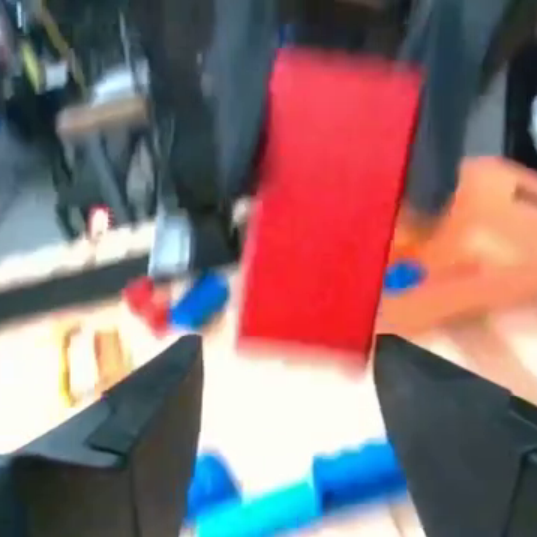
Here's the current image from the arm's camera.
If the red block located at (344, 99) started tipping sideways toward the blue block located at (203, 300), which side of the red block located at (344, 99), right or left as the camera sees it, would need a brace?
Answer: left
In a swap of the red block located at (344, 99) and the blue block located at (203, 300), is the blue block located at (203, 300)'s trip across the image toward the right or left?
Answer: right
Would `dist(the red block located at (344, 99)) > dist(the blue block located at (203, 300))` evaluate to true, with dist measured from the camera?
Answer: no
